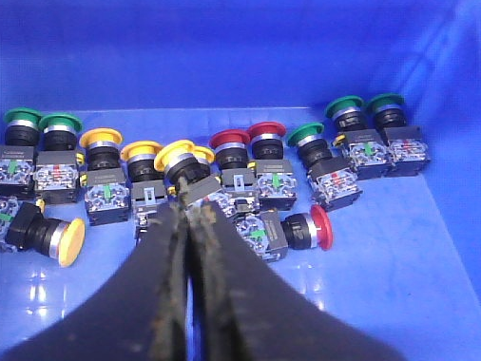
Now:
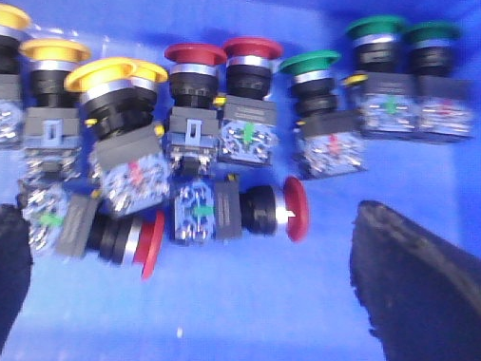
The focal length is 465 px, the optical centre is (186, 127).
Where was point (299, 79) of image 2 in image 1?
[301, 143]
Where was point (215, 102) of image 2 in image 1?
[248, 166]
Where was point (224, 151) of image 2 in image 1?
[262, 195]
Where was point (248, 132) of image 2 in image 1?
[275, 180]
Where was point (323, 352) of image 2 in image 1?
[374, 333]
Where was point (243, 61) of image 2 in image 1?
[261, 137]
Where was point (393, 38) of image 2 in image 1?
[357, 109]
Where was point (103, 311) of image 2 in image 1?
hidden
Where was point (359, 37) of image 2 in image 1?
[334, 113]
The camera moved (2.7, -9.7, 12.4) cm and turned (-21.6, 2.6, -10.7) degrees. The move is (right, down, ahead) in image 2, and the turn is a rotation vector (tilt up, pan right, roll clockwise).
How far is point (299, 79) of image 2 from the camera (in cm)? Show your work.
Match in image 1: (301, 143)
Lens distortion: small
Without the rotation = (301, 143) rotated by (21.6, -2.6, 10.7) degrees = (296, -16)
Parallax in y = -16 − 79 = -95 px
Pixels from centre = -16 − 127 = -143 px
Depth = (focal length × move down − pixels from centre × move ahead) ÷ parallax = (465 × (-9.7) − (-143) × 12.4) ÷ (-95) = (-4510.5 − (-1773.2)) ÷ (-95) = -2737.3 ÷ (-95) = 28.8 cm
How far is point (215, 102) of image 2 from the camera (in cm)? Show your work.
Match in image 1: (248, 166)
Lens distortion: small
Without the rotation = (248, 166) rotated by (21.6, -2.6, 10.7) degrees = (237, -3)
Parallax in y = -3 − 102 = -105 px
Pixels from centre = -3 − 127 = -130 px
Depth = (focal length × move down − pixels from centre × move ahead) ÷ parallax = (465 × (-9.7) − (-130) × 12.4) ÷ (-105) = (-4510.5 − (-1612)) ÷ (-105) = -2898.5 ÷ (-105) = 27.6 cm
